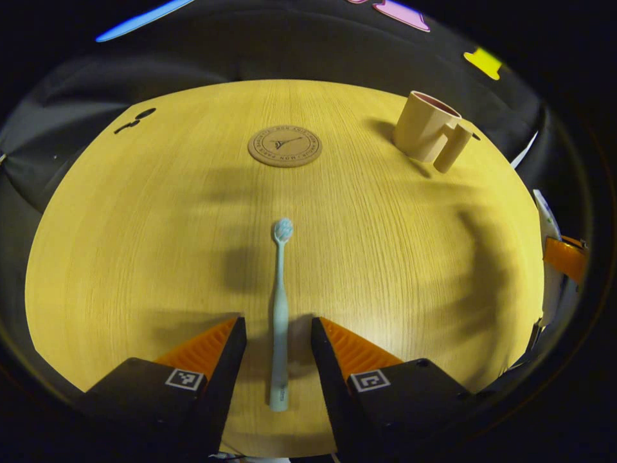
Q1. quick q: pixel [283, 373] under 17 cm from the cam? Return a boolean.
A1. True

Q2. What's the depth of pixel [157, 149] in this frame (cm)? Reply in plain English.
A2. In camera coordinates, pixel [157, 149] has a depth of 21.3 cm.

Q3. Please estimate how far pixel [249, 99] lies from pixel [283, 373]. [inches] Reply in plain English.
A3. Pixel [249, 99] and pixel [283, 373] sit about 17.6 in from each other.

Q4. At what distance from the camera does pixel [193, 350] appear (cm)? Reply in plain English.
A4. Pixel [193, 350] appears at a camera distance of 8.4 cm.

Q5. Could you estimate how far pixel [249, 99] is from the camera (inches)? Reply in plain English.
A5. Pixel [249, 99] sits 11.7 in from the camera.

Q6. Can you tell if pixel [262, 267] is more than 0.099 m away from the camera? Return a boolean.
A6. True

